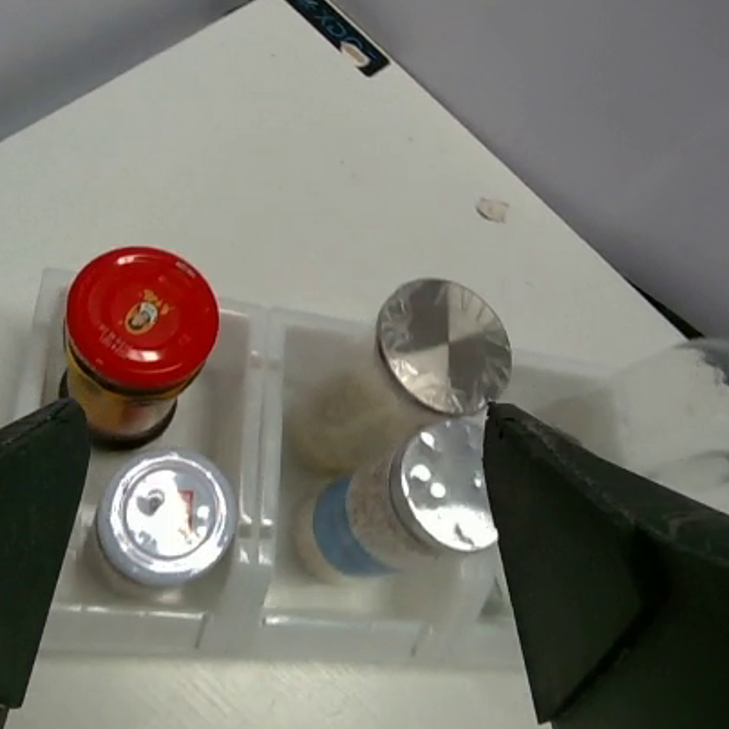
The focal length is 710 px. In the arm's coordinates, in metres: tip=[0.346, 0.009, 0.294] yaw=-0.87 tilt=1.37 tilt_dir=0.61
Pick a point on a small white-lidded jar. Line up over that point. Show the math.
Small white-lidded jar: pixel (167, 512)
Spot straight below the gripper: (140, 557)
Error right in the picture: about 0.010 m
Error up in the picture: about 0.020 m
Picture right, in the arm's axes = (cos(yaw), sin(yaw)) = (cos(-0.87), sin(-0.87)) = (0.645, -0.764)
Picture up, in the arm's axes = (-sin(yaw), cos(yaw)) = (0.764, 0.645)
Move = error right * picture right + error up * picture up = 0.010 * (0.645, -0.764) + 0.020 * (0.764, 0.645) = (0.022, 0.005) m
Goal = tip + move = (0.346, 0.009) + (0.022, 0.005) = (0.368, 0.014) m
Length of the move = sqrt(0.022^2 + 0.005^2) = 0.023 m
Lined up to begin with (within 0.02 m)? 0.023 >= 0.02, so no
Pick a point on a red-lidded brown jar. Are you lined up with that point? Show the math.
Red-lidded brown jar: pixel (143, 317)
Spot straight below the gripper: (140, 557)
Error right in the picture: about -0.016 m
Error up in the picture: about 0.092 m
Picture right, in the arm's axes = (cos(yaw), sin(yaw)) = (cos(-0.87), sin(-0.87)) = (0.645, -0.764)
Picture up, in the arm's axes = (-sin(yaw), cos(yaw)) = (0.764, 0.645)
Move = error right * picture right + error up * picture up = -0.016 * (0.645, -0.764) + 0.092 * (0.764, 0.645) = (0.060, 0.072) m
Goal = tip + move = (0.346, 0.009) + (0.060, 0.072) = (0.406, 0.081) m
Length of the move = sqrt(0.060^2 + 0.072^2) = 0.094 m
Lined up (within 0.02 m)? 0.094 >= 0.02, so no
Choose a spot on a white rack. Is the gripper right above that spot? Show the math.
White rack: pixel (444, 612)
Spot straight below the gripper: (140, 557)
Error right in the picture: about 0.180 m
Error up in the picture: about -0.012 m
Picture right, in the arm's axes = (cos(yaw), sin(yaw)) = (cos(-0.87), sin(-0.87)) = (0.645, -0.764)
Picture up, in the arm's axes = (-sin(yaw), cos(yaw)) = (0.764, 0.645)
Move = error right * picture right + error up * picture up = 0.180 * (0.645, -0.764) + (-0.012) * (0.764, 0.645) = (0.107, -0.145) m
Goal = tip + move = (0.346, 0.009) + (0.107, -0.145) = (0.453, -0.136) m
Length of the move = sqrt(0.107^2 + (-0.145)^2) = 0.180 m
Lined up (within 0.02 m)? 0.180 >= 0.02, so no
